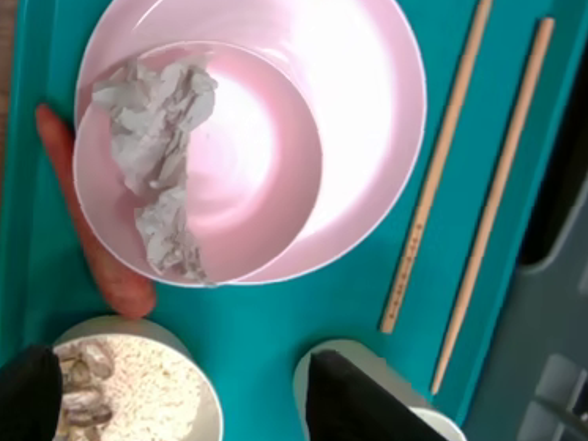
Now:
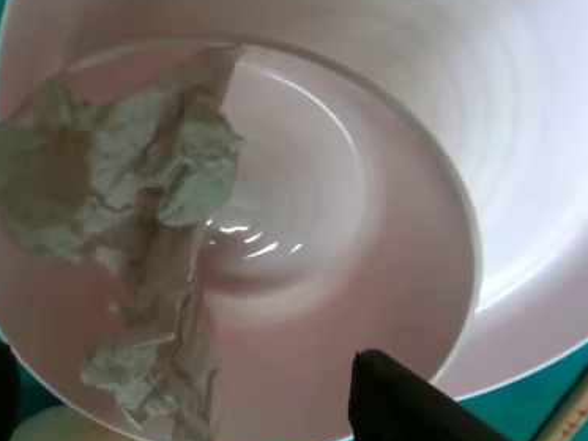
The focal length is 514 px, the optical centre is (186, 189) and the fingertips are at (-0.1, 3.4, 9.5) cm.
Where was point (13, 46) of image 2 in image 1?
[93, 55]
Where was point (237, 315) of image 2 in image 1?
[202, 228]
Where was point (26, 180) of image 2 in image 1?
[125, 101]
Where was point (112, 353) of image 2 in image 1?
[154, 210]
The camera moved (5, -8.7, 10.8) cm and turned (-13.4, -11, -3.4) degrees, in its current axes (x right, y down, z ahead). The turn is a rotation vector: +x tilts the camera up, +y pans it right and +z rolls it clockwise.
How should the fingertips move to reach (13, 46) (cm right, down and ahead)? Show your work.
In image 1: (93, 55)
Lens distortion: small
Corrected for the turn = (93, 55) rotated by (13.4, 11, 3.4) degrees = (202, -84)
Disparity in x = 202 - 13 = 189 px
Pixels from centre = 202 - 186 = 16 px
Depth = (focal length × move right - pixels from centre × move ahead) / disparity = (514 × 5 - 16 × 10.8) / 189 = (2570 - 172.8) / 189 = 2397.2 / 189 = 12.7 cm
Right of the camera = (x - centre x) × depth / focal length = (13 - 186) × 12.7 / 514 = -4.3 cm
Down from the camera = (y - centre y) × depth / focal length = (46 - 189) × 12.7 / 514 = -3.5 cm
From the fingertips = (right, down, depth) - fingertips = (-4.3, -3.5, 12.7) - (-0.1, 3.4, 9.5) = (-4.2, -6.9, 3.2) cm
Between the fingers? no
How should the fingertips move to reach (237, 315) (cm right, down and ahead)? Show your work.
In image 1: (202, 228)
Lens distortion: small
Corrected for the turn = (202, 228) rotated by (13.4, 11, 3.4) degrees = (305, 110)
Disparity in y = 110 - 315 = -205 px
Pixels from centre = 110 - 189 = -79 px
Depth = (focal length × move down - pixels from centre × move ahead) / disparity = (514 × (-8.7) - (-79) × 10.8) / (-205) = (-4471.8 - (-853.2)) / (-205) = -3618.6 / (-205) = 17.7 cm
Right of the camera = (x - centre x) × depth / focal length = (237 - 186) × 17.7 / 514 = 1.8 cm
Down from the camera = (y - centre y) × depth / focal length = (315 - 189) × 17.7 / 514 = 4.3 cm
From the fingertips = (right, down, depth) - fingertips = (1.8, 4.3, 17.7) - (-0.1, 3.4, 9.5) = (1.9, 0.9, 8.2) cm
Between the fingers? no
